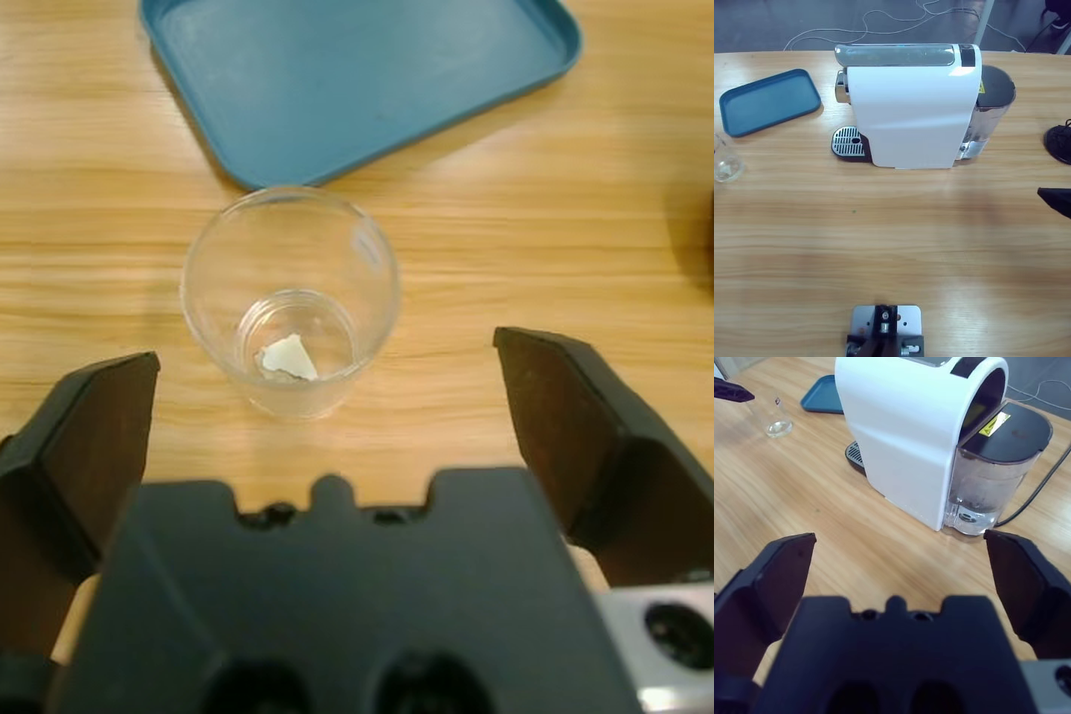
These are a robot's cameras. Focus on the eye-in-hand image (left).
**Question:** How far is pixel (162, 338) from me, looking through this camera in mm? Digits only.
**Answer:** 220

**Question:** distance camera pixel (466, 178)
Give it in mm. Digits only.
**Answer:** 264

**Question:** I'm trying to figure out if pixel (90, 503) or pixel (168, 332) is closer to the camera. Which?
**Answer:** pixel (90, 503)

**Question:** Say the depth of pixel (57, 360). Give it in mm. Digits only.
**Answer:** 211

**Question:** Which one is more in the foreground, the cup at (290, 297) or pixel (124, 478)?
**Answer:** pixel (124, 478)

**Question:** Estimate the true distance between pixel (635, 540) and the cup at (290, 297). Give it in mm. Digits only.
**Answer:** 187

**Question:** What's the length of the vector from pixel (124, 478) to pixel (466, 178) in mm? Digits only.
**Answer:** 242

